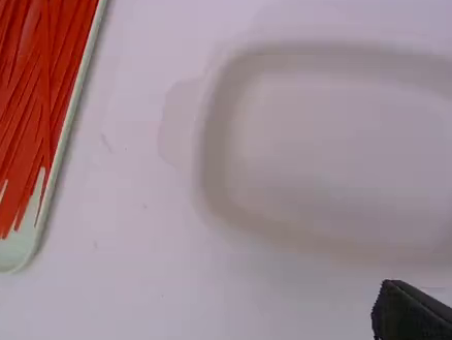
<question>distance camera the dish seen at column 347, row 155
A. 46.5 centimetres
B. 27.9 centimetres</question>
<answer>B</answer>
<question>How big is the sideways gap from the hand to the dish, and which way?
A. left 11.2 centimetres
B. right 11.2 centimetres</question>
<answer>B</answer>
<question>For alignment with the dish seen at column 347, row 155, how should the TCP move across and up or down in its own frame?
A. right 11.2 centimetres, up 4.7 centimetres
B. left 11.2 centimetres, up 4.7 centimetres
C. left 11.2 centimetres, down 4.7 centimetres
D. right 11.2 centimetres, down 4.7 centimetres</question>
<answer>D</answer>
